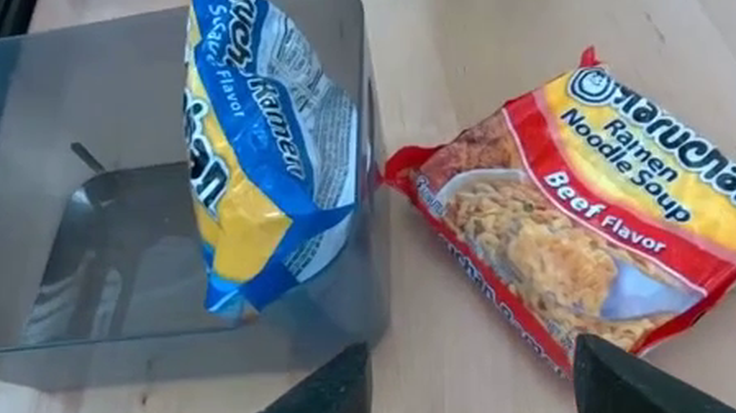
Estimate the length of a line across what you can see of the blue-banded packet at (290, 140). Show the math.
Physical size ≈ 5.5 cm
Edges: (190, 154), (362, 131)
Size in the image = √((362 − 190)² + (154 − 131)²) = 174 px
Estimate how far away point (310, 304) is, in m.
0.181
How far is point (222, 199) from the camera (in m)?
0.141
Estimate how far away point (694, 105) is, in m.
0.253
